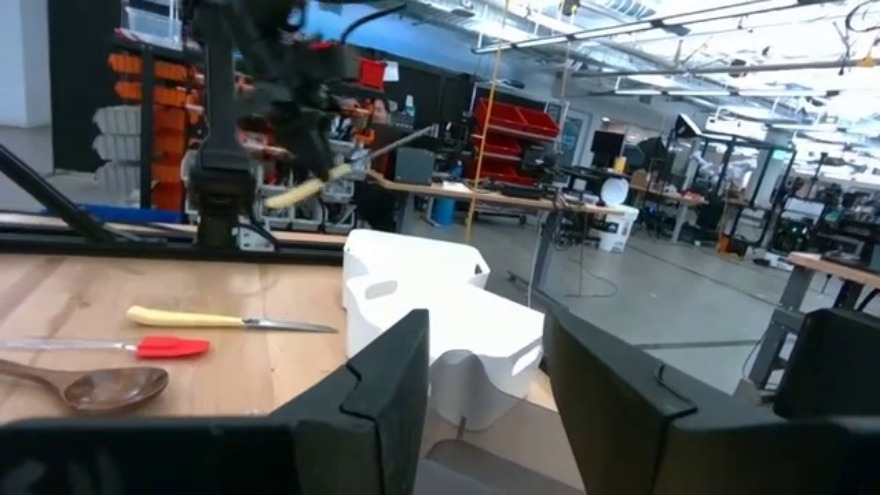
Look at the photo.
Q1. The brown wooden spoon at (x=99, y=391) lands on which side, left or right, if the image is flipped top-to-bottom?
A1. left

Q2. For the slowest grab of the brown wooden spoon at (x=99, y=391), should the gripper parked at the left or right edge of the picture be used?
A2. right

